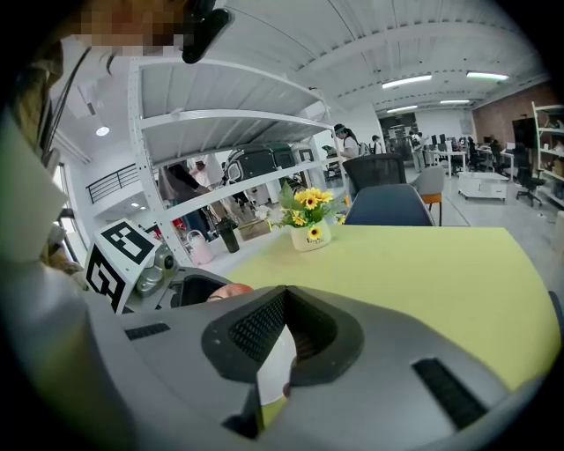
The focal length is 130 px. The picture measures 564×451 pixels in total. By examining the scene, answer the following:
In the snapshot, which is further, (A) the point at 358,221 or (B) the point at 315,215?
(A) the point at 358,221

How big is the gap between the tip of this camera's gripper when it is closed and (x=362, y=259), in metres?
0.272

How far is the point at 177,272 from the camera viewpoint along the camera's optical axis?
0.514 feet

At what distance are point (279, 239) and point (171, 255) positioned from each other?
16.51 inches

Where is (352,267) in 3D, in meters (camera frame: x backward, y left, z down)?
(-0.282, -0.158, 0.101)

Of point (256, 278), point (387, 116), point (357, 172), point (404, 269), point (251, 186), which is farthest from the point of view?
point (387, 116)

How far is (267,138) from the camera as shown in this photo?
1.366 metres

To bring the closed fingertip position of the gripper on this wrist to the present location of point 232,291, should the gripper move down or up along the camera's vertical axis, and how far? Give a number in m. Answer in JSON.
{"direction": "down", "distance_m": 0.033}

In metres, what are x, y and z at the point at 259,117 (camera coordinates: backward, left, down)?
(-0.751, 0.162, -0.708)

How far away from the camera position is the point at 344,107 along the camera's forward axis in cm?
374.9

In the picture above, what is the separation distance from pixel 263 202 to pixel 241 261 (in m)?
4.037

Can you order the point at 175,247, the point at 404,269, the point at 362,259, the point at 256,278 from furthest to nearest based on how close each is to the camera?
the point at 175,247, the point at 256,278, the point at 362,259, the point at 404,269

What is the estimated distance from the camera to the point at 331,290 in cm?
24.7

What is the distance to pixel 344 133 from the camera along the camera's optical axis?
167.7 centimetres

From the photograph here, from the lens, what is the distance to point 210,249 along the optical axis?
77.7 centimetres

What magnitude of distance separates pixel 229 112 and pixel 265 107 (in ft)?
3.566

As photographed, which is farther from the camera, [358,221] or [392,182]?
[392,182]

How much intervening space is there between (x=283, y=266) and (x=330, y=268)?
0.437 ft

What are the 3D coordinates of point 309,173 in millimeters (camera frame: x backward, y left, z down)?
(-2122, -431, -838)

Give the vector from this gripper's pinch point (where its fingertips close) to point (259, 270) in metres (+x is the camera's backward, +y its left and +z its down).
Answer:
(-0.279, 0.066, 0.089)

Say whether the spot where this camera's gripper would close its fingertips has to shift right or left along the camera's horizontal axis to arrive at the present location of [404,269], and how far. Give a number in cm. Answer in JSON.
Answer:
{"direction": "right", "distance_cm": 26.0}

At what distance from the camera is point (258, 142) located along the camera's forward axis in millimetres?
1394

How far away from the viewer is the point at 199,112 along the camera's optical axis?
0.495 metres

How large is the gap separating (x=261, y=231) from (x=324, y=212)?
0.617m

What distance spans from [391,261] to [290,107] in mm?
2114

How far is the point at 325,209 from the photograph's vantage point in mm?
371

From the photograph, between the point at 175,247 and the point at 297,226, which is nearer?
the point at 297,226
